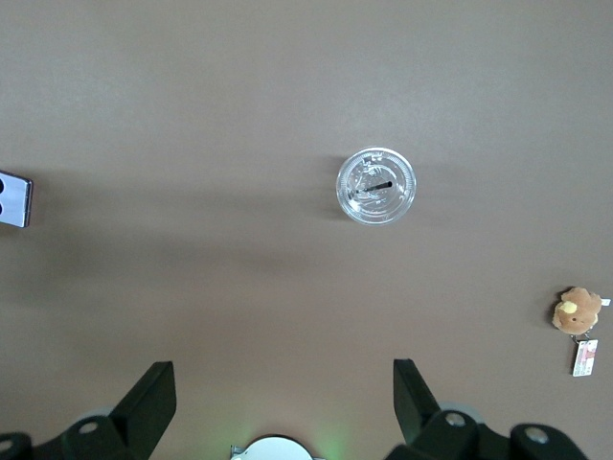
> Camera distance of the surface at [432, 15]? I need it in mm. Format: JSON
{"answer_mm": 541}
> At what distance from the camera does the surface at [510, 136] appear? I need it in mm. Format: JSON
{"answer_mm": 571}
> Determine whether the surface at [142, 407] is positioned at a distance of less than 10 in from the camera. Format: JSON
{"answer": true}
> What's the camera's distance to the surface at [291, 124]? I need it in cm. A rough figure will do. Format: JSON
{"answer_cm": 59}
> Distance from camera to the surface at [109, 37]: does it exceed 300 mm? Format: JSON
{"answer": true}
